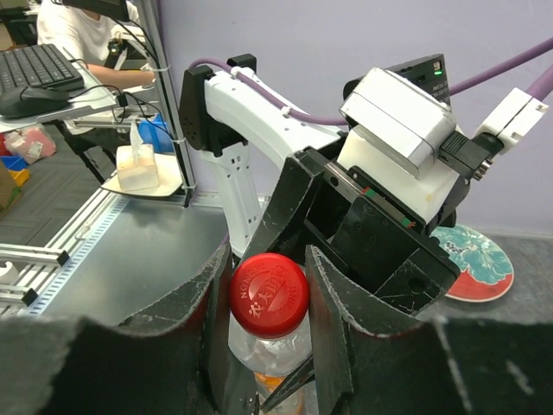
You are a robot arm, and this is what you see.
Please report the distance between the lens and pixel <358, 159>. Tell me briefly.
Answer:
In camera coordinates, pixel <358, 159> has a depth of 182 mm.
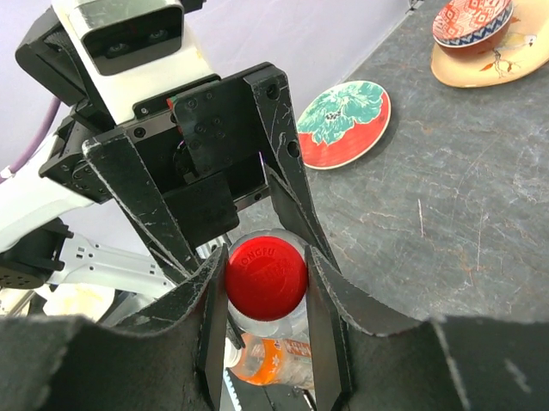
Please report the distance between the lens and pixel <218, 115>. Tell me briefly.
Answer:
In camera coordinates, pixel <218, 115> has a depth of 181 mm.
